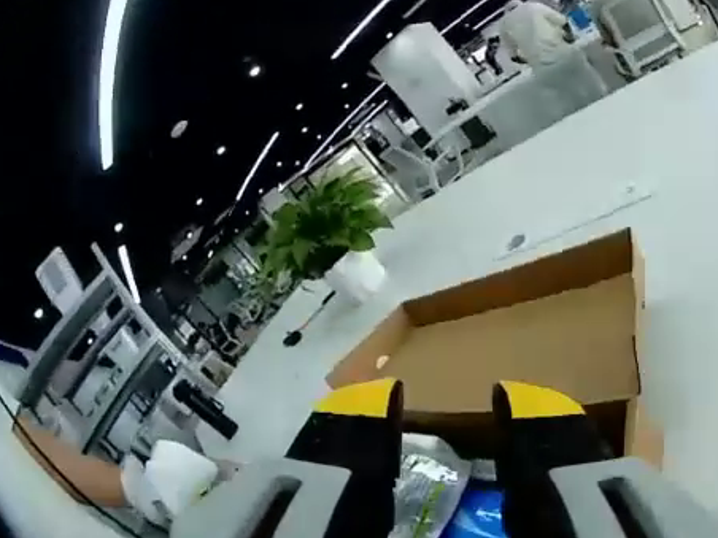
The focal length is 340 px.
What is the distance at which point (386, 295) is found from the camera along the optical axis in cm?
71.4

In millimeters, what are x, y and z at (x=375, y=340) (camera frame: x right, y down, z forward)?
(18, 86, 396)

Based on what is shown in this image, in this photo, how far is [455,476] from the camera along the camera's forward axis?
197mm

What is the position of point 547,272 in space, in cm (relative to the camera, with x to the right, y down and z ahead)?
(17.5, 0.6, 27.8)

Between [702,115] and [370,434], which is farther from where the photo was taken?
[702,115]

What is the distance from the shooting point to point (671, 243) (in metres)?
0.244

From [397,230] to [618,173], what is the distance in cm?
72.7

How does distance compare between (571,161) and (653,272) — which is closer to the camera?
(653,272)

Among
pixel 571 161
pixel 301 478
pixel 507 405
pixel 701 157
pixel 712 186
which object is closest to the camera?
pixel 301 478

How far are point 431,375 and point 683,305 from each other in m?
0.256

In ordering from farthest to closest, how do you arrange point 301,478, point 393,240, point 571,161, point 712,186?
point 393,240, point 571,161, point 712,186, point 301,478

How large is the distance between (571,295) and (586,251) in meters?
0.048

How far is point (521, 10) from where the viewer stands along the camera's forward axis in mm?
1682

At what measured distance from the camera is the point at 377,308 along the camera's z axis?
0.699 meters

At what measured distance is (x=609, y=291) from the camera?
9.10 inches

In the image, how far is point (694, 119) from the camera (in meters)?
0.315

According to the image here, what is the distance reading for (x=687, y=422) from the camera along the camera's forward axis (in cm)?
13.0

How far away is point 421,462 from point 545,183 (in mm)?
590

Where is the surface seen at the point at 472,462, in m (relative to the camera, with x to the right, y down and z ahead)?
(0.081, 0.159, 0.225)

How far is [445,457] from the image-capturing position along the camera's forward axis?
0.216 m

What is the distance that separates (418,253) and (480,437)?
591mm

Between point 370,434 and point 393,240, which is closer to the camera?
point 370,434

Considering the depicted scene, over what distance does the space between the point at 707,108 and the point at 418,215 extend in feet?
2.871
